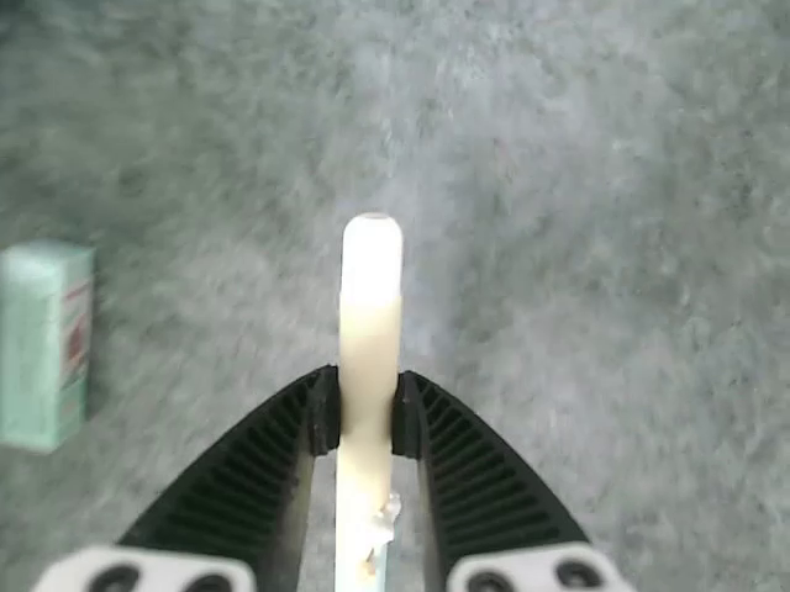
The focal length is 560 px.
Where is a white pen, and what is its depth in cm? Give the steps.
Pixel: (372, 315)
Endpoints: (341, 402), (391, 403)
Apparent size = sqrt((391 - 341)^2 + (403 - 402)^2) = 50 px
Actual size ≈ 1.1 cm
Depth = focal length * actual size / apparent size = 560 * 1.1 / 50 = 12.3 cm
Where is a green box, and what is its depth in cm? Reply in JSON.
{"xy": [48, 344], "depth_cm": 15.3}
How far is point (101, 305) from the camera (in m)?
0.17
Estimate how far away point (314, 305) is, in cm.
16.6
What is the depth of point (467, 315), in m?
0.17
